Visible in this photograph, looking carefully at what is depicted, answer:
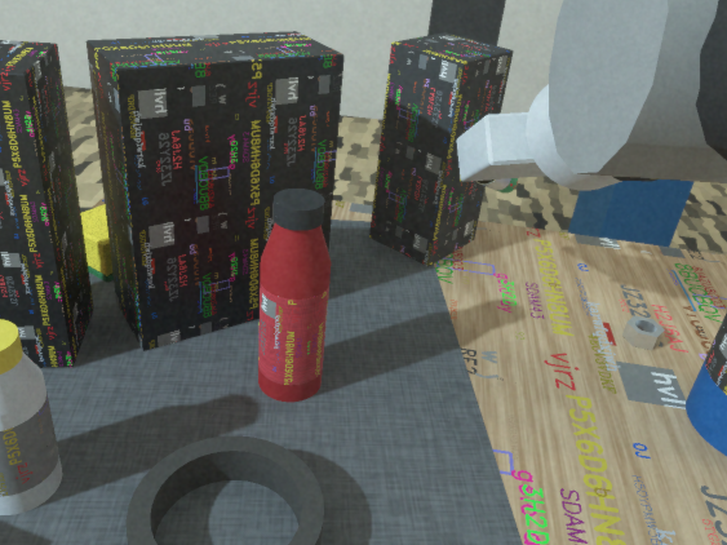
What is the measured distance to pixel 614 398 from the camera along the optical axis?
1.574 feet

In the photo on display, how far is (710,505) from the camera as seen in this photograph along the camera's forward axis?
0.405 metres

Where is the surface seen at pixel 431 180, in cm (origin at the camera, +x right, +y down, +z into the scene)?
(5.9, -8.0, 57.2)

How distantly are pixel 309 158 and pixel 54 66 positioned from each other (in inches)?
6.70

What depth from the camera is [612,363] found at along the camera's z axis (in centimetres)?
51.5

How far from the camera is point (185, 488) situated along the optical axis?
370 millimetres

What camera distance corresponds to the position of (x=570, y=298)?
58.8 centimetres

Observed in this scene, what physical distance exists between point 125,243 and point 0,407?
0.153m

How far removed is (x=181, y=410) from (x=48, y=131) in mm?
189

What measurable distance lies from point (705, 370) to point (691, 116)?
27.8 centimetres

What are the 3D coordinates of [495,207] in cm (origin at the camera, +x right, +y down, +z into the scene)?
(55.3, -27.4, 278.9)

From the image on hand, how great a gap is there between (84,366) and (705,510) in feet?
1.333

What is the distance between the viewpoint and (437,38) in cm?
57.8

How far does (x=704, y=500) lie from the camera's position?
0.407 m

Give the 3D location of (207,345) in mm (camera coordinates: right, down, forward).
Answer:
(-114, 53, 485)

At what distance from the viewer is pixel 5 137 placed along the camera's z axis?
362 millimetres

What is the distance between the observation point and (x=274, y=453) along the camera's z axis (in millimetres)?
373
